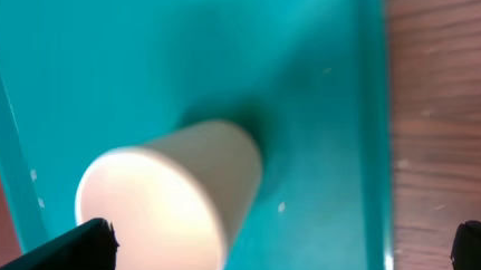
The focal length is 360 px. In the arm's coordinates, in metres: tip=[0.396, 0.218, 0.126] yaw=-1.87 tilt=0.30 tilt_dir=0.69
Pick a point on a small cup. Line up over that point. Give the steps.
Small cup: pixel (151, 176)
Spot straight below the gripper: (338, 110)
Gap right in the picture ≈ -0.073 m
Gap up in the picture ≈ -0.013 m
Picture right, in the arm's axes = (cos(yaw), sin(yaw)) = (cos(-1.87), sin(-1.87)) = (-0.295, -0.956)
Picture up, in the arm's axes = (-sin(yaw), cos(yaw)) = (0.956, -0.295)
Move = gap right × picture right + gap up × picture up = -0.073 × (-0.295, -0.956) + (-0.013) × (0.956, -0.295) = (0.009, 0.074) m
New position = tip + move = (0.396, 0.218) + (0.009, 0.074) = (0.405, 0.292) m
Length of the move = √(0.009² + 0.074²) = 0.075 m
Lined up before the move (within 0.02 m)? 0.075 ≥ 0.02, so no
